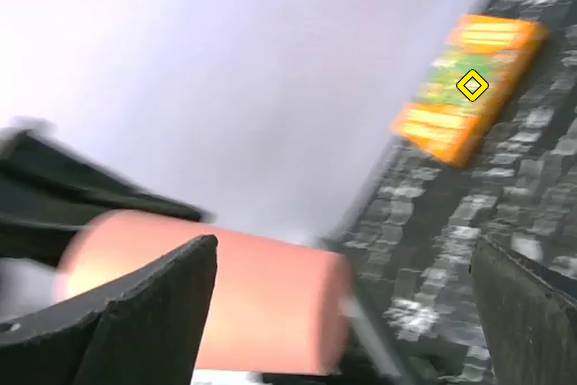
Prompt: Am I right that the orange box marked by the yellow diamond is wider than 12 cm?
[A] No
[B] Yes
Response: B

